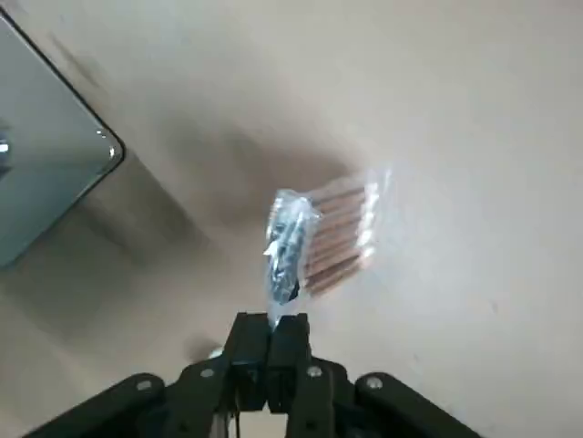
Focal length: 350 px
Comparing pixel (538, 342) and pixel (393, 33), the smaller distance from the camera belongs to pixel (393, 33).
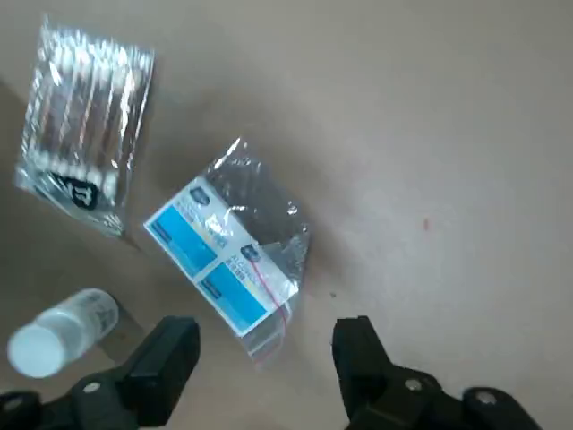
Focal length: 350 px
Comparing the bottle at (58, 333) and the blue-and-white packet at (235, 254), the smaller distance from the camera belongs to the bottle.
